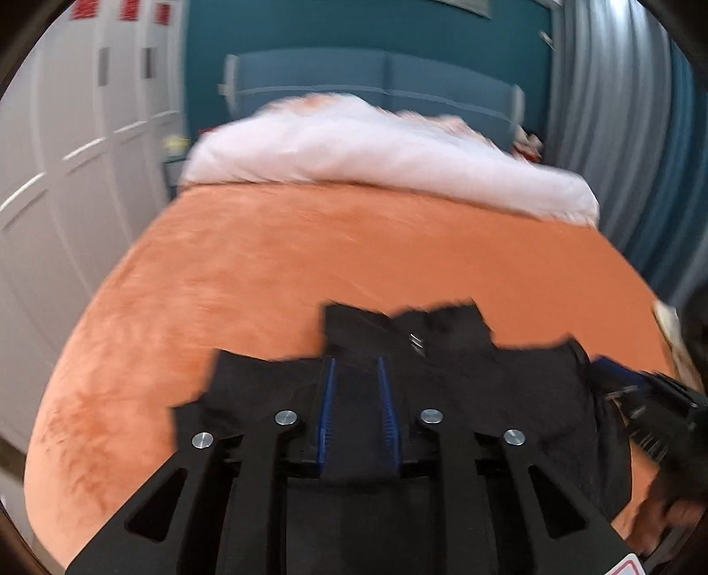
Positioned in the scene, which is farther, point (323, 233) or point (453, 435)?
point (323, 233)

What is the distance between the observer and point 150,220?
125.1 centimetres

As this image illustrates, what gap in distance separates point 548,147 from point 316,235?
6.802ft

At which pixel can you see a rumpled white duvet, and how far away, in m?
[376,154], 0.749 m

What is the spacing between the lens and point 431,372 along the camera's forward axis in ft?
1.022

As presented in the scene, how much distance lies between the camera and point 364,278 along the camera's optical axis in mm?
493

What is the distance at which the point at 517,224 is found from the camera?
0.753 metres

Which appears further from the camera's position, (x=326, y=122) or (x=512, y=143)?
(x=512, y=143)

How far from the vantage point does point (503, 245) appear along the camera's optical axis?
24.97 inches

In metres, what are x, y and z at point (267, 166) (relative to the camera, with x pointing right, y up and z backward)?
(-0.277, 0.425, -0.779)

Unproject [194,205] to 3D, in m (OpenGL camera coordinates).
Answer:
(-0.483, 0.280, -0.693)

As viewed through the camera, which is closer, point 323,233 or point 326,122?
point 323,233

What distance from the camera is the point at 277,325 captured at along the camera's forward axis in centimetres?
39.7

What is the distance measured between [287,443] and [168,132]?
199.1 cm

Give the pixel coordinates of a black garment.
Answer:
[487, 384]

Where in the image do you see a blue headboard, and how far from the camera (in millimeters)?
(376, 75), 1162 millimeters

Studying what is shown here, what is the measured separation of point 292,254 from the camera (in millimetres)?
531

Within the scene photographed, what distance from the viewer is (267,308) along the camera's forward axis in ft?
1.381

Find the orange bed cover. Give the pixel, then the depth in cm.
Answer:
[310,247], 55.6 cm

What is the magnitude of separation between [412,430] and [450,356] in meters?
0.278

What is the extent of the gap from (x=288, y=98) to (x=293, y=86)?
9.2cm

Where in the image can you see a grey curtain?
(619, 132)
